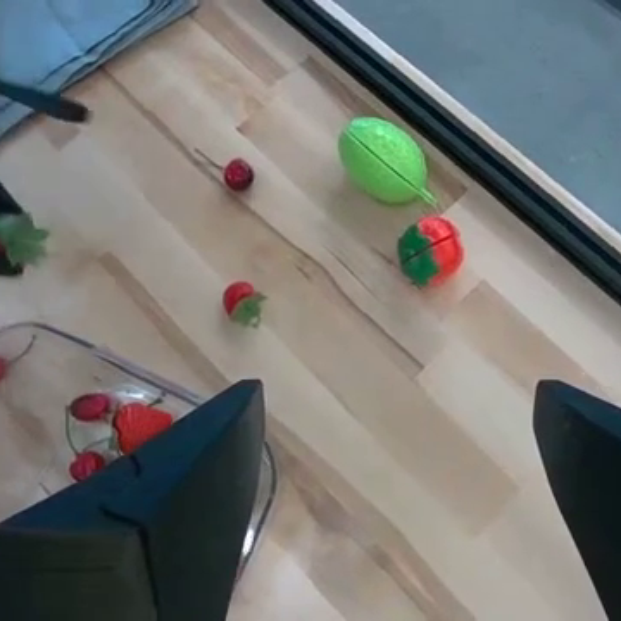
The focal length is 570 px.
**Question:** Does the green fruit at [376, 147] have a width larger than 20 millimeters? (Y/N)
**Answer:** Y

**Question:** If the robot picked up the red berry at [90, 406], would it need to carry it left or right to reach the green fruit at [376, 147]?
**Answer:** right

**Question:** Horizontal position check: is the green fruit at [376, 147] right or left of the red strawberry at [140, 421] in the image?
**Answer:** right

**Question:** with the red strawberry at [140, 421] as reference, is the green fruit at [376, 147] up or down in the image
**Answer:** up

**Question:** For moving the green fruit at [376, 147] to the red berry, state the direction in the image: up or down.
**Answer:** down

